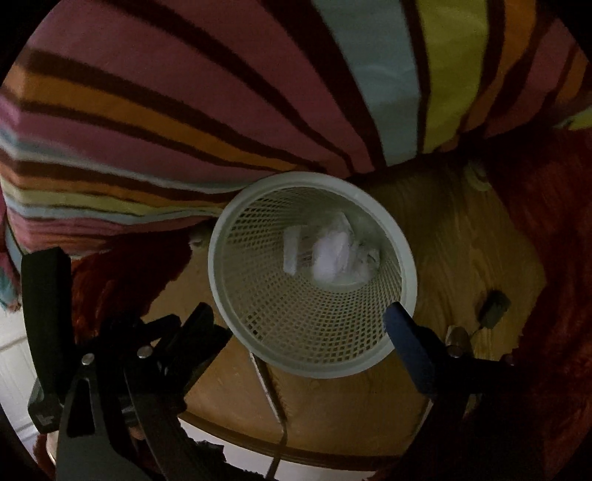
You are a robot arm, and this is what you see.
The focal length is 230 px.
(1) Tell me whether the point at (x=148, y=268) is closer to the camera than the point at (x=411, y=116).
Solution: nope
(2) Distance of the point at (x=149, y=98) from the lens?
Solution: 64 mm
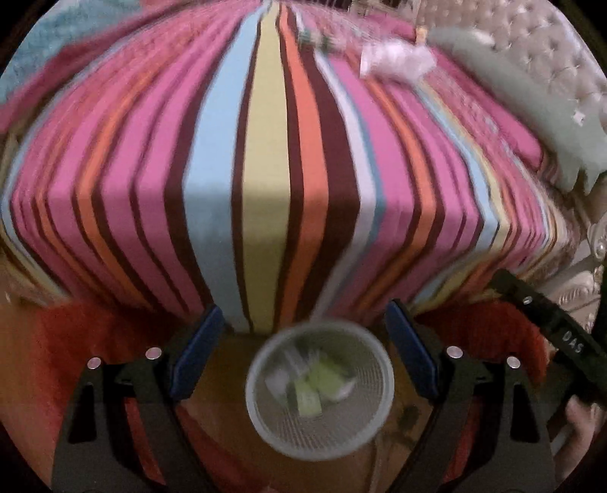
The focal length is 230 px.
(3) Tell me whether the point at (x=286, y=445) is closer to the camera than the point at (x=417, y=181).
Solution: nope
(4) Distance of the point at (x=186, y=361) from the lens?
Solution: 69 mm
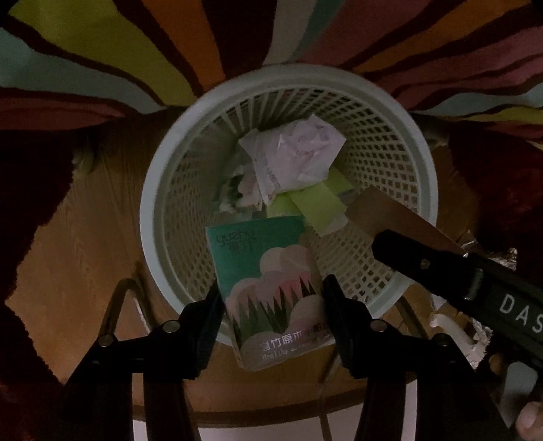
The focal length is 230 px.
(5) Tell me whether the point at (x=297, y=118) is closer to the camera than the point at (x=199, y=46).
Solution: nope
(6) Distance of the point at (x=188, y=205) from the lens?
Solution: 209 mm
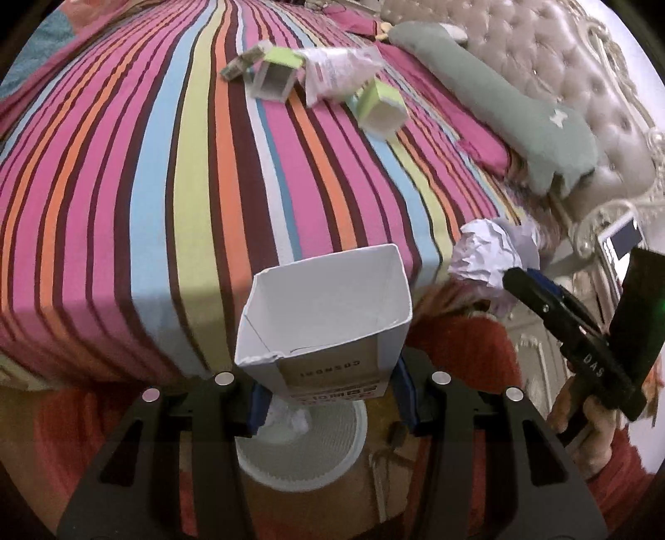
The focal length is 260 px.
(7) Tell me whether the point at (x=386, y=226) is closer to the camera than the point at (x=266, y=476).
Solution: yep
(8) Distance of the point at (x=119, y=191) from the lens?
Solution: 147 mm
